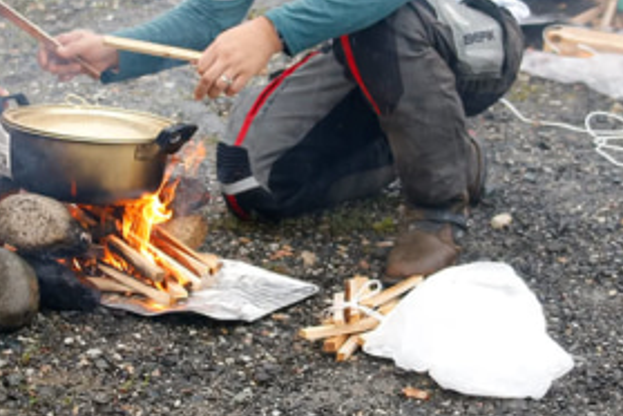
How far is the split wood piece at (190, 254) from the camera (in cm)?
369.1
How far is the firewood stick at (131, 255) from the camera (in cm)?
355.6
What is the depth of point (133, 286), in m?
3.50
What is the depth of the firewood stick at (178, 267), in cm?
357.5
